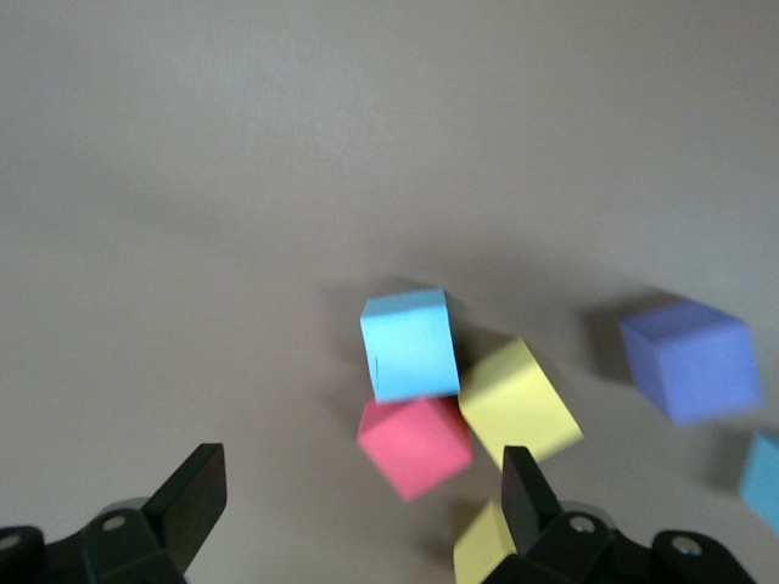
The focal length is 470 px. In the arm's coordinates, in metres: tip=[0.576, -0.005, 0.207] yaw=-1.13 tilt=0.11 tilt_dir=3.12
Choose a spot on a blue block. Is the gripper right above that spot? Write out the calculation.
Blue block: pixel (407, 333)
Where the gripper would land: (389, 346)
Error right in the picture ≈ 0.012 m
Error up in the picture ≈ 0.009 m
Picture right, in the arm's axes = (cos(yaw), sin(yaw)) = (cos(-1.13), sin(-1.13)) = (0.427, -0.904)
Picture up, in the arm's axes = (-sin(yaw), cos(yaw)) = (0.904, 0.427)
Move = error right · picture right + error up · picture up = 0.012 · (0.427, -0.904) + 0.009 · (0.904, 0.427) = (0.013, -0.007) m
Goal = tip + move = (0.576, -0.005) + (0.013, -0.007) = (0.589, -0.012) m
Length of the move = √(0.013² + (-0.007)²) = 0.015 m
Lined up (within 0.02 m)? 0.015 < 0.02, so yes
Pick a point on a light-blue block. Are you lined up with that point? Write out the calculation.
Light-blue block: pixel (758, 487)
Where the gripper would land: (389, 346)
Error right in the picture ≈ 0.293 m
Error up in the picture ≈ -0.136 m
Picture right, in the arm's axes = (cos(yaw), sin(yaw)) = (cos(-1.13), sin(-1.13)) = (0.427, -0.904)
Picture up, in the arm's axes = (-sin(yaw), cos(yaw)) = (0.904, 0.427)
Move = error right · picture right + error up · picture up = 0.293 · (0.427, -0.904) + (-0.136) · (0.904, 0.427) = (0.002, -0.323) m
Goal = tip + move = (0.576, -0.005) + (0.002, -0.323) = (0.578, -0.328) m
Length of the move = √(0.002² + (-0.323)²) = 0.323 m
Lined up (within 0.02 m)? 0.323 ≥ 0.02, so no
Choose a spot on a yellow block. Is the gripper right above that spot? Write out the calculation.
Yellow block: pixel (513, 406)
Where the gripper would land: (389, 346)
Error right in the picture ≈ 0.084 m
Error up in the picture ≈ -0.044 m
Picture right, in the arm's axes = (cos(yaw), sin(yaw)) = (cos(-1.13), sin(-1.13)) = (0.427, -0.904)
Picture up, in the arm's axes = (-sin(yaw), cos(yaw)) = (0.904, 0.427)
Move = error right · picture right + error up · picture up = 0.084 · (0.427, -0.904) + (-0.044) · (0.904, 0.427) = (-0.004, -0.095) m
Goal = tip + move = (0.576, -0.005) + (-0.004, -0.095) = (0.572, -0.100) m
Length of the move = √((-0.004)² + (-0.095)²) = 0.095 m
Lined up (within 0.02 m)? 0.095 ≥ 0.02, so no
